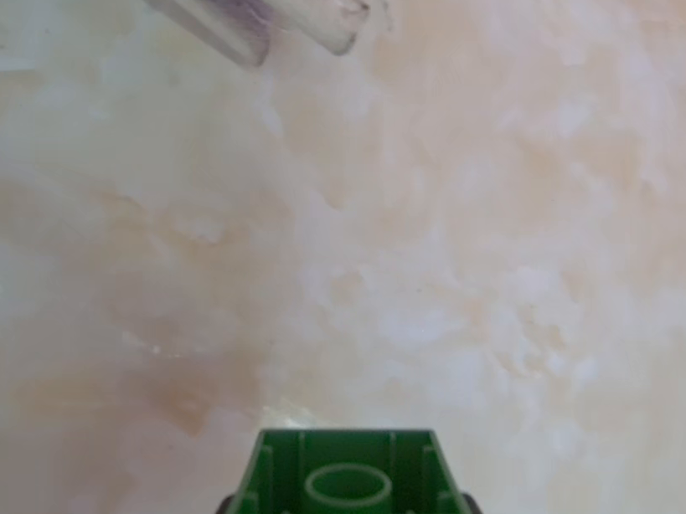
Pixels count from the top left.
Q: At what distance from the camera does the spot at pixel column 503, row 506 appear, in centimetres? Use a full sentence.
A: The spot at pixel column 503, row 506 lies at roughly 17.9 cm from the camera.
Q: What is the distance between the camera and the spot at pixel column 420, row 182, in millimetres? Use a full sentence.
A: The camera is separated from the spot at pixel column 420, row 182 by 169 mm.
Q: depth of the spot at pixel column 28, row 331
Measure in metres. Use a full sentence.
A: The z-distance from the camera to the spot at pixel column 28, row 331 is 0.123 m.
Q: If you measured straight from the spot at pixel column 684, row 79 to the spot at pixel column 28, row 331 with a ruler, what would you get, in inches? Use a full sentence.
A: The 3D distance between the spot at pixel column 684, row 79 and the spot at pixel column 28, row 331 comes to 9.9 in.
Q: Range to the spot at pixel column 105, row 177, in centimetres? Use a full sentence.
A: The spot at pixel column 105, row 177 has a depth from the camera of 13.0 cm.
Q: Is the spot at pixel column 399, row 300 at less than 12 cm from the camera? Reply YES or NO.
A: NO.
